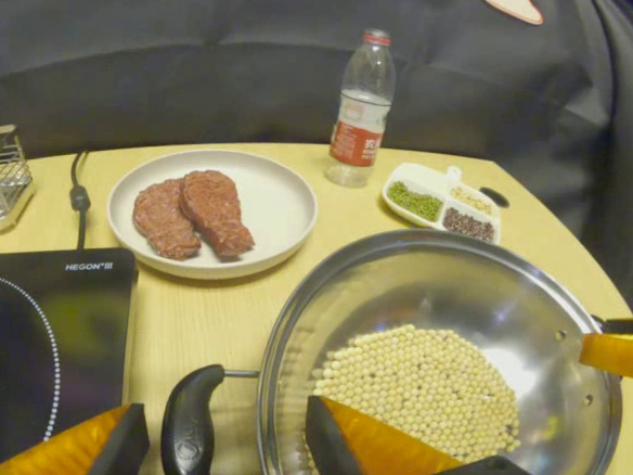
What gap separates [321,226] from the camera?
1.203 feet

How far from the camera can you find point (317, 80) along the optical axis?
1.580 ft

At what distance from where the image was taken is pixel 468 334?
0.262 metres

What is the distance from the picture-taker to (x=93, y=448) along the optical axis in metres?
0.081

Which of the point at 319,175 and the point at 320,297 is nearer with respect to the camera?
the point at 320,297

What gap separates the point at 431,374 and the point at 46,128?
566mm

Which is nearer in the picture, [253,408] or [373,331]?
[253,408]

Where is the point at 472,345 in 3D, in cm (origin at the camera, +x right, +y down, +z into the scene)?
(13.5, 9.5, 25.5)

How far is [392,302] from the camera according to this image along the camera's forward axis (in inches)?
9.99

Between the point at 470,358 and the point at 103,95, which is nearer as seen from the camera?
the point at 470,358

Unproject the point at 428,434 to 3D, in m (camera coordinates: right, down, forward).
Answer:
(0.087, 0.143, 0.191)

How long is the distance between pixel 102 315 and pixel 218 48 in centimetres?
41.9

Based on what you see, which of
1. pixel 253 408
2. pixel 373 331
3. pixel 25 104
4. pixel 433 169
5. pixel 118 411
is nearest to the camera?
pixel 118 411

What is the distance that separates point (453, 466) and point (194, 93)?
0.513 m

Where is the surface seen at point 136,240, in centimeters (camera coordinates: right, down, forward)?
(-16.2, 0.2, 28.3)

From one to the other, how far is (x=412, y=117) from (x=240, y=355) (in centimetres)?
51.3

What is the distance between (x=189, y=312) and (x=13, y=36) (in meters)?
0.472

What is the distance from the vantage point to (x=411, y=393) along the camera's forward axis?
214 mm

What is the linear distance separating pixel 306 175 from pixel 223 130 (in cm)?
15.7

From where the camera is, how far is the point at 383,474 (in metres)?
0.084

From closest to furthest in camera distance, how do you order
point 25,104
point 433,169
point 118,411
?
point 118,411 < point 25,104 < point 433,169

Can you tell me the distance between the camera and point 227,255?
302 mm

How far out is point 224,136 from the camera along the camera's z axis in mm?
492
